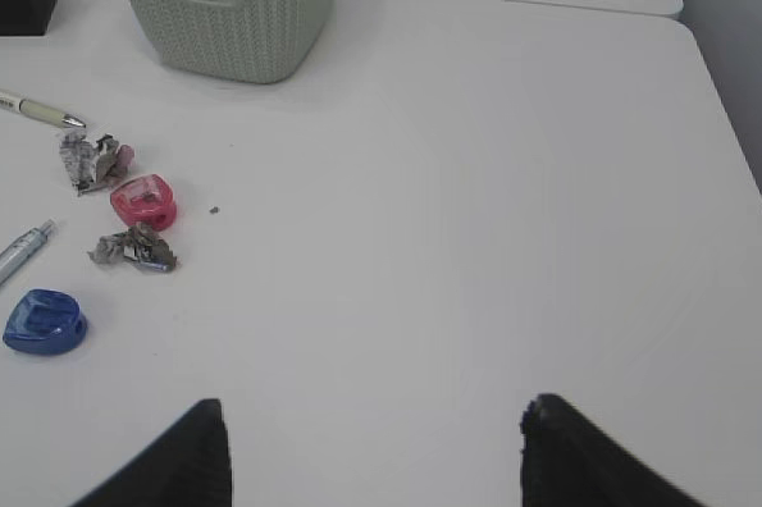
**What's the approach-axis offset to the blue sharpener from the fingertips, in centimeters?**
22.9 centimeters.

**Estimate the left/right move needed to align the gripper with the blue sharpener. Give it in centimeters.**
Left: 18.5 centimeters.

